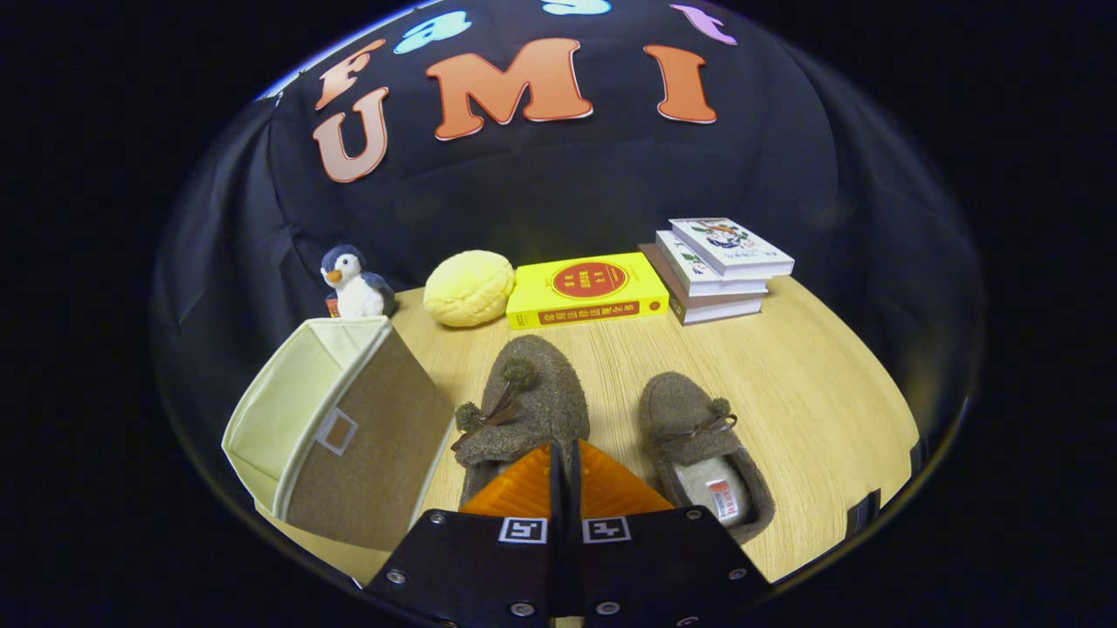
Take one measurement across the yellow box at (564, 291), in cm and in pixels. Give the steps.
Physical span ≈ 26.6 cm
Opposite edges: (509, 298), (660, 281)
Span in pixels = √((660 − 509)² + (298 − 281)²) = 152 px
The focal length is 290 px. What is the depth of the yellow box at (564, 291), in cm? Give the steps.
Distance = focal length × physical span / span in pixels = 290 × 26.6 / 152 = 50.8 cm
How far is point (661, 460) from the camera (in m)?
0.203
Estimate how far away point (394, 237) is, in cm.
67.1
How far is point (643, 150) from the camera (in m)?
0.529
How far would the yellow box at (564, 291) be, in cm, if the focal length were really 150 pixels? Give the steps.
Distance = focal length × physical span / span in pixels = 150 × 26.6 / 152 = 26.2 cm
